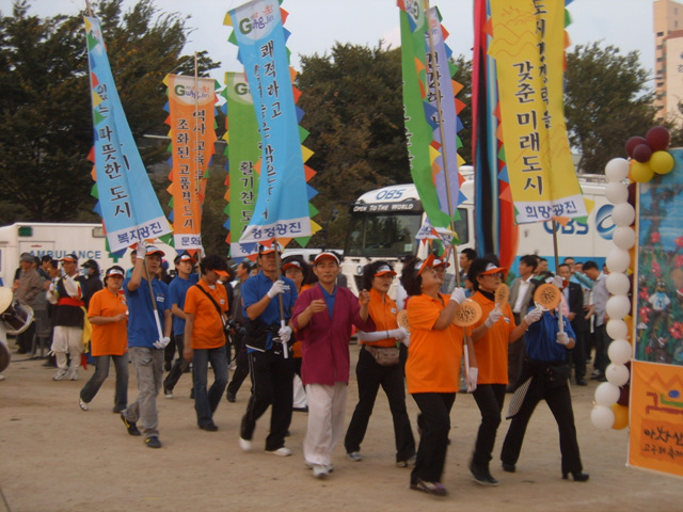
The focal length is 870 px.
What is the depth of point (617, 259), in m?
5.973
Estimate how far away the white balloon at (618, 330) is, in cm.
597.7
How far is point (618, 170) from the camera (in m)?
5.984
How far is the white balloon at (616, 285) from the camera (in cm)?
599.2
